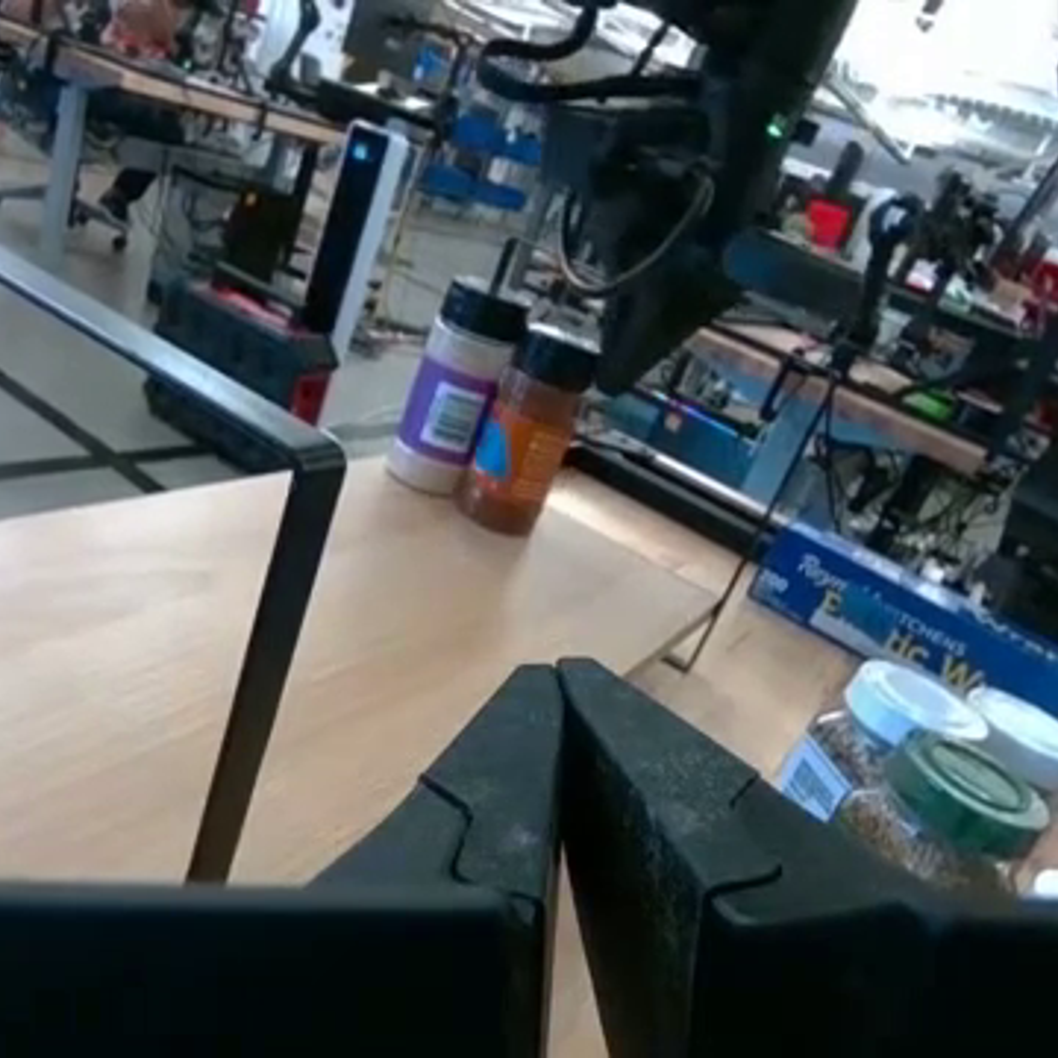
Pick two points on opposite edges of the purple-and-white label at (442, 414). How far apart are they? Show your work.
Physical span ≈ 4.7 cm
Edge pixels: (427, 455), (458, 372)
Span in pixels = √((458 − 427)² + (455 − 372)²) = 89 px
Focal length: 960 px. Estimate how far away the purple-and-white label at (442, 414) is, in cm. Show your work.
Distance = focal length × physical span / span in pixels = 960 × 4.7 / 89 = 50.7 cm
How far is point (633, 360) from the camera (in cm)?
45.3
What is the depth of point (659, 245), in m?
0.417
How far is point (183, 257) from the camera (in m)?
3.575
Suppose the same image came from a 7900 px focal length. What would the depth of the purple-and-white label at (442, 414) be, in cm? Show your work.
Distance = focal length × physical span / span in pixels = 7900 × 4.7 / 89 = 417.2 cm
